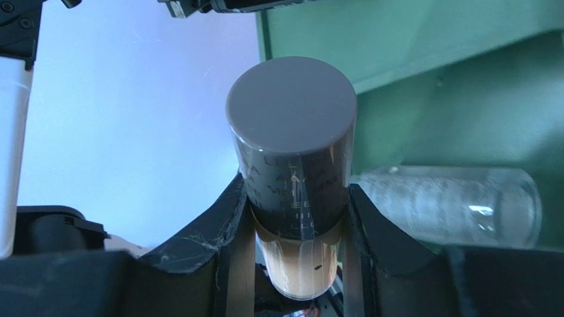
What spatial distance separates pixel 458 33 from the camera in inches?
5.60

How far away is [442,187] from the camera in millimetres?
197

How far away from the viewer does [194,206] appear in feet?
2.819

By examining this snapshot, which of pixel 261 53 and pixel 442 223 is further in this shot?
pixel 261 53

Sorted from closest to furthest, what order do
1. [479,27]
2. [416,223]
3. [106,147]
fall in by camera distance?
[479,27] < [416,223] < [106,147]

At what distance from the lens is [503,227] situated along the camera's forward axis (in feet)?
0.559

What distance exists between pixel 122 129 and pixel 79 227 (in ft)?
1.003

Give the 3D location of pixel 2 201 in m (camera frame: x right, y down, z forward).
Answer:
(-0.200, 0.030, 0.288)

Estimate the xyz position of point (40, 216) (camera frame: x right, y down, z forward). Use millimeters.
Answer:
(-227, 54, 378)

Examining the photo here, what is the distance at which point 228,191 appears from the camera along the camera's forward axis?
0.390 feet

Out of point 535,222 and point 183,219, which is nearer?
point 535,222

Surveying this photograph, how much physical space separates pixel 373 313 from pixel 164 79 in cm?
62.8

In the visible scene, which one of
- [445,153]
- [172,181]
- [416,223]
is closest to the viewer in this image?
[416,223]

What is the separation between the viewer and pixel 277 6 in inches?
7.76

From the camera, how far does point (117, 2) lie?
529mm

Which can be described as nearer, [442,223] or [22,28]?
[442,223]

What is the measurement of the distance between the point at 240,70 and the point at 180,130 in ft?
0.512

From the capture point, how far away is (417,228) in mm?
205

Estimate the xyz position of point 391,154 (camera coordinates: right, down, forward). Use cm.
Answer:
(7.7, -0.3, 26.6)

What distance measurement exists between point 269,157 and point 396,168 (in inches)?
6.87

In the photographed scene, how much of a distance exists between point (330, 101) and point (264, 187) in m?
0.026

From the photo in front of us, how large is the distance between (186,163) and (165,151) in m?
0.057

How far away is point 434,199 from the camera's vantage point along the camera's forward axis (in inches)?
7.71
